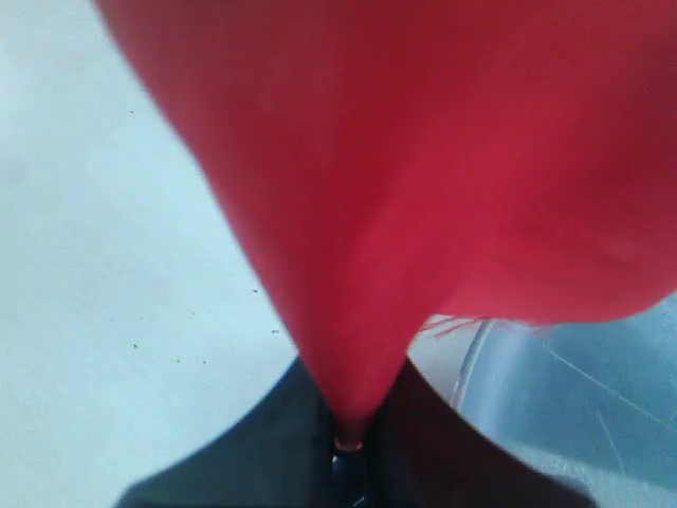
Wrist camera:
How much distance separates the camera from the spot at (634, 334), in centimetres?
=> 19.5 centimetres
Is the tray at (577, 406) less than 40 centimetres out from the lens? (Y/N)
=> Y
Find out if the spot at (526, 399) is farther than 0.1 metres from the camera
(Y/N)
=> Y
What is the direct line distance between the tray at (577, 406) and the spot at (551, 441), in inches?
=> 0.6 inches
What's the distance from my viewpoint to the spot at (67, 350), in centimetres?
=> 21.2 centimetres
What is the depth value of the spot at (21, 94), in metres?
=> 0.311 metres
